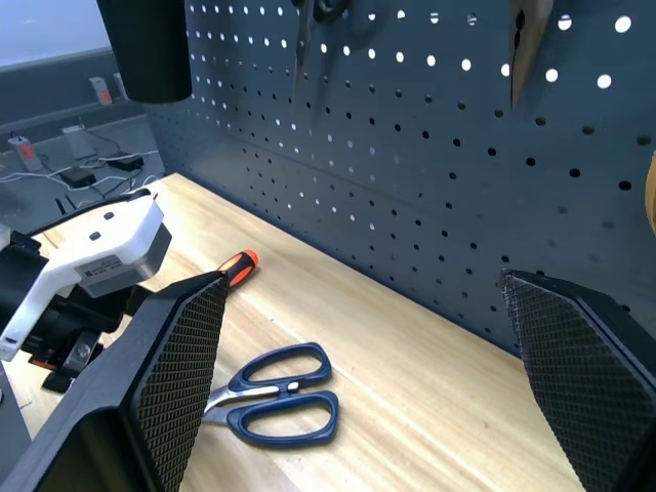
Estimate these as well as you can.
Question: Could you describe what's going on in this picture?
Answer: A pair of dark gripper fingers with textured pads reaches over a light wooden work surface where scissors and an orange-and-black handled tool are lying. A dark pegboard full of holes stands behind the surface, with some tools hanging on it. On the left there is a white and black device, with cables and power adapters farther back.

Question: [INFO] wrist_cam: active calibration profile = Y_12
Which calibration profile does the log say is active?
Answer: The active calibration profile is Y_12.

Question: Who is nearer to the camera, the small pale label at pixel 101,269 or the spot at pixel 453,455?
Answer: The small pale label at pixel 101,269.

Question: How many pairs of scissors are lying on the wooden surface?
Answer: There is one pair of scissors lying on the wooden surface.

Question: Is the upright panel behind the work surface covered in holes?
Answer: Yes, the dark panel is covered in rows of small holes.

